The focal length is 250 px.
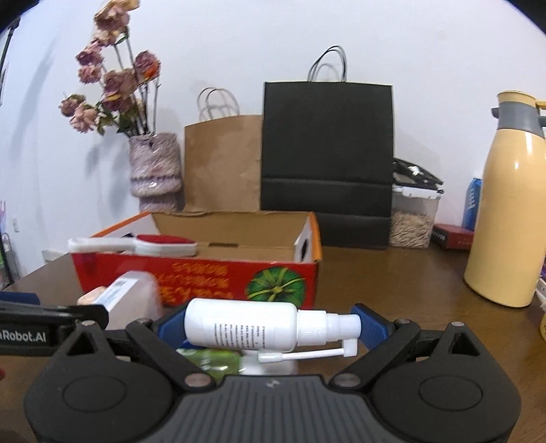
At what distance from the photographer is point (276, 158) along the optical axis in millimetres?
462

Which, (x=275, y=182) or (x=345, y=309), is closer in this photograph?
(x=345, y=309)

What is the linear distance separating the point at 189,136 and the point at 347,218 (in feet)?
1.362

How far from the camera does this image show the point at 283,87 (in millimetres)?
421

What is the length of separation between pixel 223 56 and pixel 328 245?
0.532m

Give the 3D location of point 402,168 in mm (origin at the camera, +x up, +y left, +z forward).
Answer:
(150, -246, 427)

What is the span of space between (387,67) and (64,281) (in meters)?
0.793

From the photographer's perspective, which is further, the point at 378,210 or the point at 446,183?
the point at 446,183

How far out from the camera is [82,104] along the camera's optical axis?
393 millimetres

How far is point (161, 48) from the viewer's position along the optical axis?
0.507 m

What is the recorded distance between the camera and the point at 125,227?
394mm

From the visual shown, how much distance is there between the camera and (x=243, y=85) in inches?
20.47

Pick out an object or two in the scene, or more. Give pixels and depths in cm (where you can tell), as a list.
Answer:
- red cardboard box [204, 276]: 24.9 cm
- white spray bottle [238, 329]: 11.4 cm
- yellow thermos jug [508, 218]
- clear food container [413, 218]

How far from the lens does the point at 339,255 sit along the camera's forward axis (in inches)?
17.44

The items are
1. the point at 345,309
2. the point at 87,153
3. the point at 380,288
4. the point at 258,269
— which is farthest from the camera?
the point at 87,153

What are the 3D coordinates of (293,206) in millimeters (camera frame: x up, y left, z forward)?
(75, -37, 481)

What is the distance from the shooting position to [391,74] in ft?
1.462

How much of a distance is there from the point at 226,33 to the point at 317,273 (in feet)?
2.106
